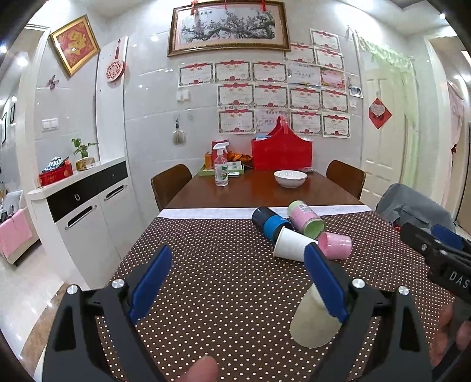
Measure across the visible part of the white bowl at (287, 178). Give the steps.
Real size ≈ 14.9 cm
Opposite edges: (275, 179), (305, 179)
Size in the image = 305 − 275 = 30 px
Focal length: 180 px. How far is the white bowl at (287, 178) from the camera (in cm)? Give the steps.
Distance = focal length × real size ÷ size in the image = 180 × 14.9 ÷ 30 = 89.4 cm
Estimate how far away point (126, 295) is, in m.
0.063
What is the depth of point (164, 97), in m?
1.223
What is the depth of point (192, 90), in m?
1.208
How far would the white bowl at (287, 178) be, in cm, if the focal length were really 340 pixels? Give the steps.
Distance = focal length × real size ÷ size in the image = 340 × 14.9 ÷ 30 = 168.9 cm
